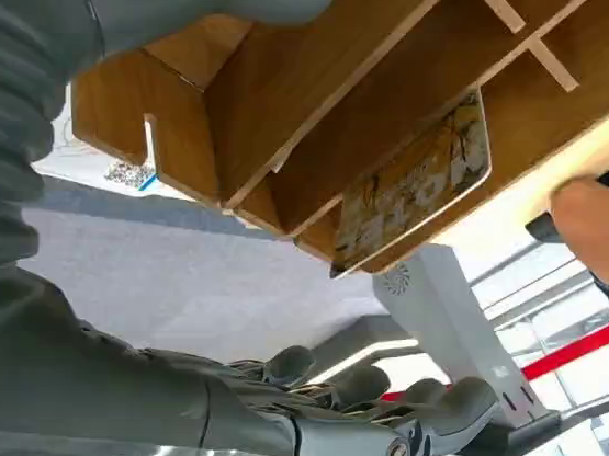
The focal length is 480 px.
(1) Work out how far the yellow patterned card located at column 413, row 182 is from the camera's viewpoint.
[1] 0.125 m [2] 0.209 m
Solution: [1]
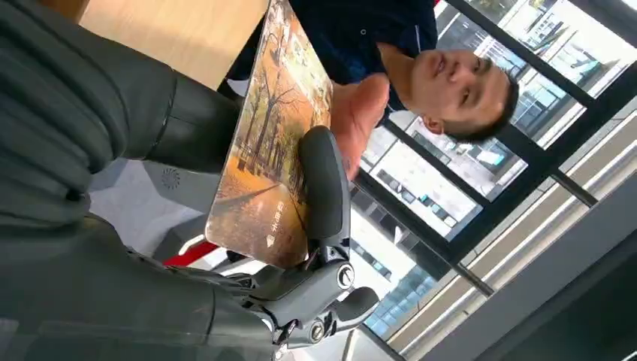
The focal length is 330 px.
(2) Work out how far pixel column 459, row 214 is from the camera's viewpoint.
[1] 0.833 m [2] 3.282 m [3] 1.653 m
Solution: [2]
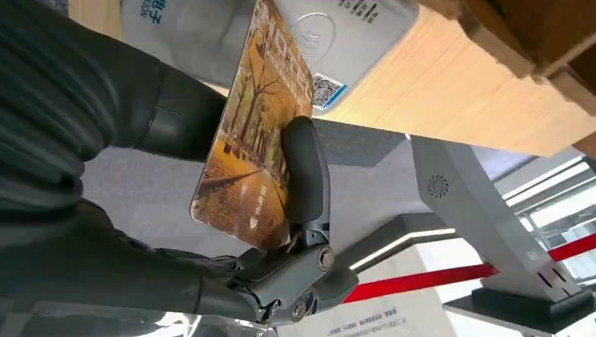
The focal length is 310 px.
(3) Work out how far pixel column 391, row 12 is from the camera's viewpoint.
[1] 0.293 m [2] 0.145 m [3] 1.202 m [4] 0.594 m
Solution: [2]
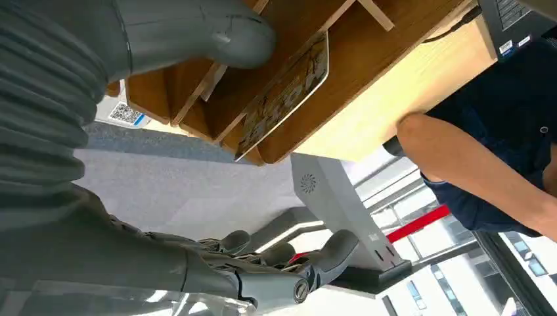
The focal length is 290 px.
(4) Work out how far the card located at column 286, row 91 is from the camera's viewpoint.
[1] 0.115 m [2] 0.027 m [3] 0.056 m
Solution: [1]
